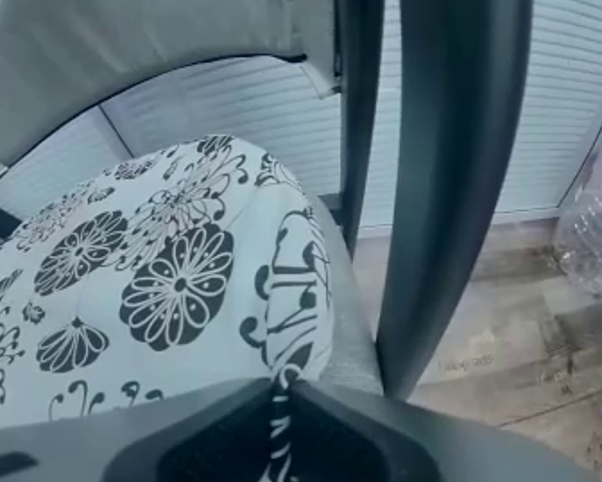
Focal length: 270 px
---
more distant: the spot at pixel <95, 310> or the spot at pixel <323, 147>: The spot at pixel <323, 147>
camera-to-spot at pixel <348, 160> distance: 7.9 inches
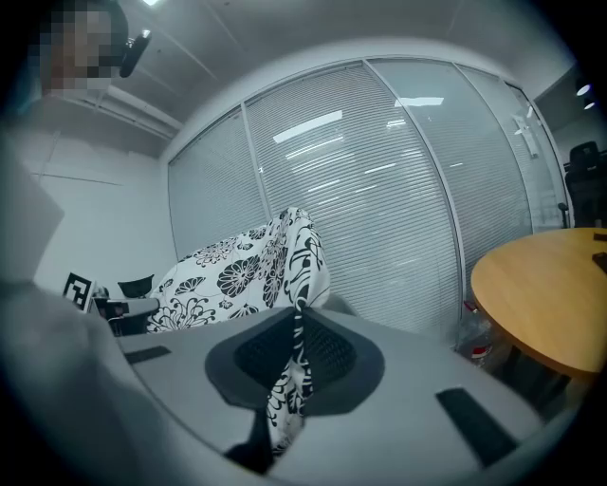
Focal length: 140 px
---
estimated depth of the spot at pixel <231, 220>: 15.6 inches
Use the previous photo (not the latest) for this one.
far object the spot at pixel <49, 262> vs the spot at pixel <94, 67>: The spot at pixel <94, 67>
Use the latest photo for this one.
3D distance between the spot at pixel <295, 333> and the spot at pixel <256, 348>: 1.6 inches
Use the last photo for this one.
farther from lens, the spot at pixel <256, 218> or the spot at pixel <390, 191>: The spot at pixel <256, 218>
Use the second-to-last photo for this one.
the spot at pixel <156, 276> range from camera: 5.8 inches
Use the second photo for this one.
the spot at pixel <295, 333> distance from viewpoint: 3.8 inches
